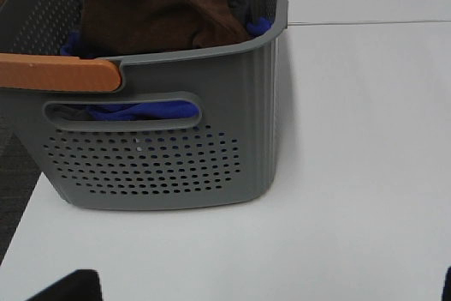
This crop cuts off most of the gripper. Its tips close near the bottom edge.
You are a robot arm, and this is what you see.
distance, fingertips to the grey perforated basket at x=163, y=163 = 29.3 centimetres.
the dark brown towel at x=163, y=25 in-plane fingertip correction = 11.7 centimetres to the left; 7.2 centimetres up.
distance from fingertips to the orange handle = 26.0 centimetres.
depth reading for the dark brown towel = 48.3 centimetres.
